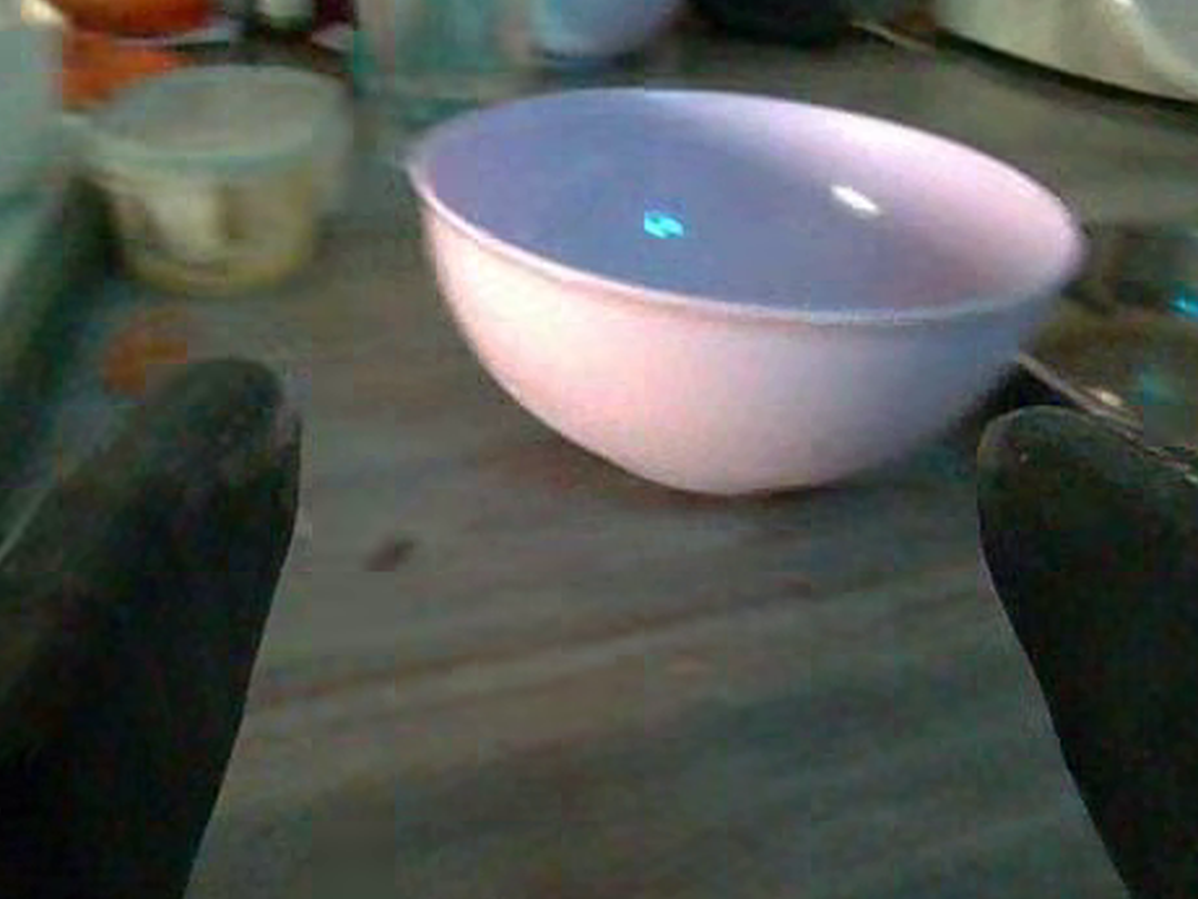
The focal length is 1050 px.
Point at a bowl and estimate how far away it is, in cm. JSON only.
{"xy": [617, 305], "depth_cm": 17.6}
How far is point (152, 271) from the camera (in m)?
0.286
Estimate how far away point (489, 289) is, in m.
0.195
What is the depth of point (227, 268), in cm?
28.5
